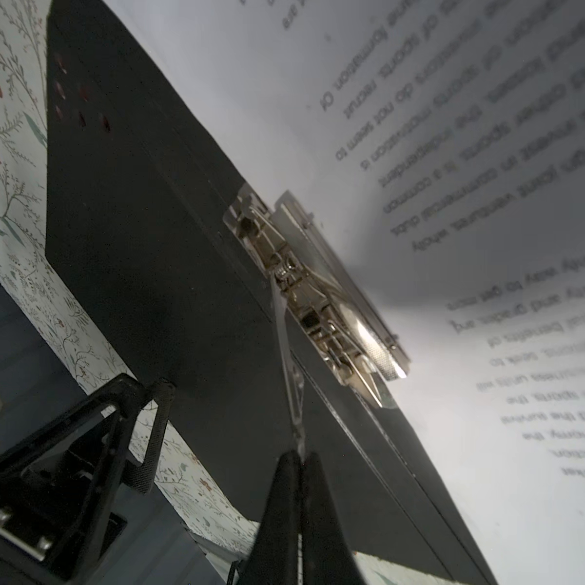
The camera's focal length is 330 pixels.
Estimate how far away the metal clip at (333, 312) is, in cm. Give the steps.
True span ≈ 8.7 cm
Opposite edges: (243, 186), (386, 386)
Span in the image = √((386 - 243)² + (386 - 186)²) = 246 px
Depth = focal length · true span / span in the image = 330 · 8.7 / 246 = 11.7 cm
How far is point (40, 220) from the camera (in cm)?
27.3
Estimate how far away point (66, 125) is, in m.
0.173
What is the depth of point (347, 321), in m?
0.119
